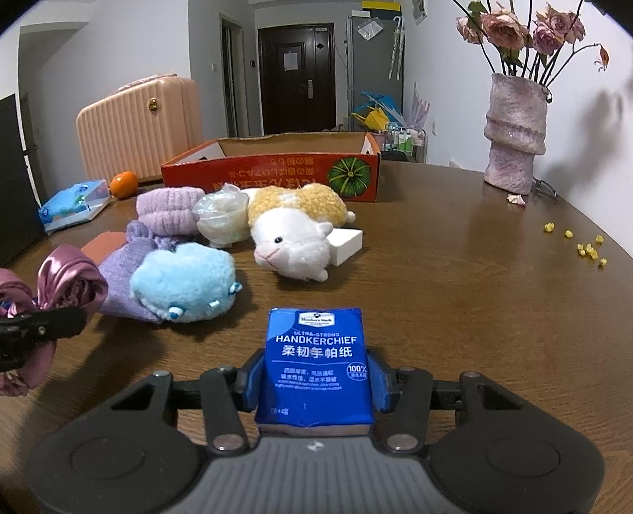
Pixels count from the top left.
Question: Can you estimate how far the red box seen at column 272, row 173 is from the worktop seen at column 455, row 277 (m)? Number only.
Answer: 0.272

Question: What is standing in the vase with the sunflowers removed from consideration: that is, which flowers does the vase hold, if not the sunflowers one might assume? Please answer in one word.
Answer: Roses

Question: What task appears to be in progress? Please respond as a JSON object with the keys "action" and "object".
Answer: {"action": "grasping", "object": "handkerchief pack"}

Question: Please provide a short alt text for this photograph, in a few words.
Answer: Gripper and assorted items on wooden table

